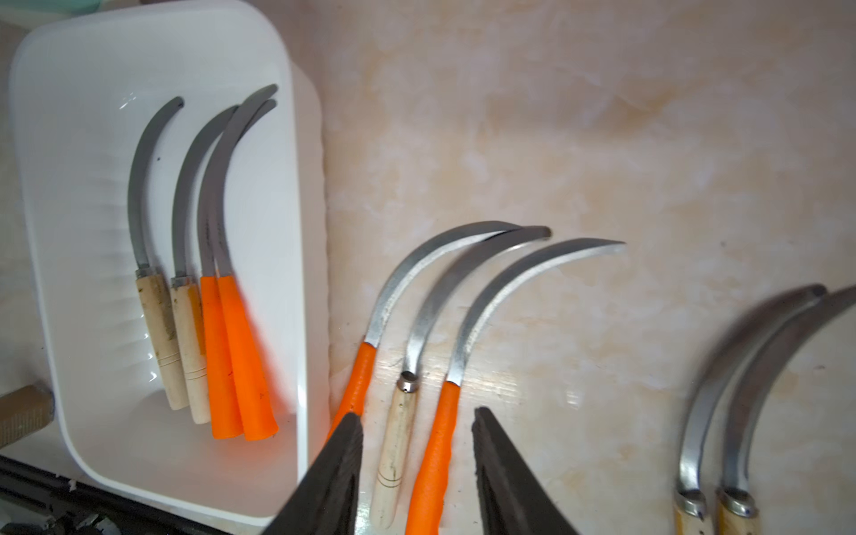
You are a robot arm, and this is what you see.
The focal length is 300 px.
If you had to point to where the orange handle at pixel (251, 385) is, would you point right or left of centre?
left
Pushed sideways the long way to the frame's border, which border does the orange-handled sickle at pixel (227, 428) hit, left or right?
right
Would the test x < width / 2 evaluate to true for the orange handle?
yes
After turning this image 90 degrees to the left, is the orange-handled sickle in the top or bottom half?
bottom
